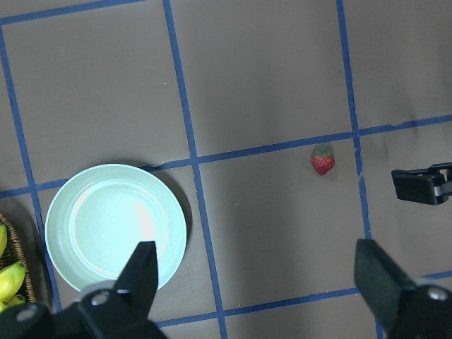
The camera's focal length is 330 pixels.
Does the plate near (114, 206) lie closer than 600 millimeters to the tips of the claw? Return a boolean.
True

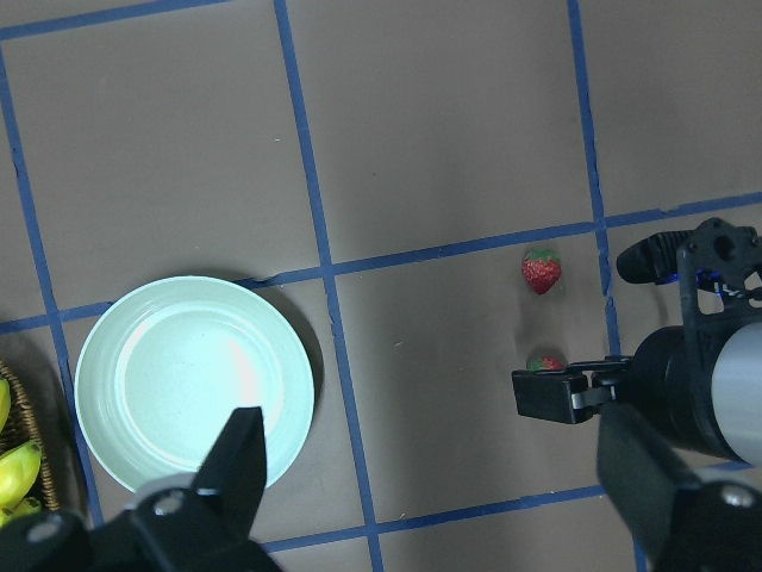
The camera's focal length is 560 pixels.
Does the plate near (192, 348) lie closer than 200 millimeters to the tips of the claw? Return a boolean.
False

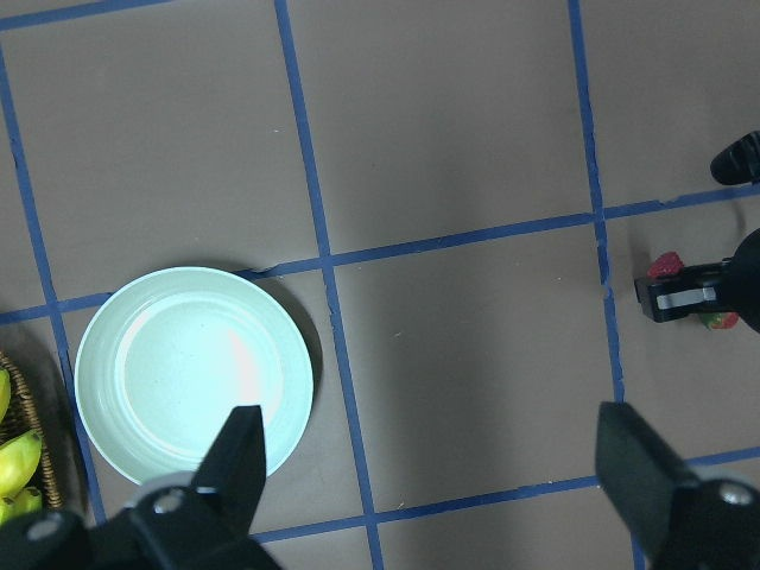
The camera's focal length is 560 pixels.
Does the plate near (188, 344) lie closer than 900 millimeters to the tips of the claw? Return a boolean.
True

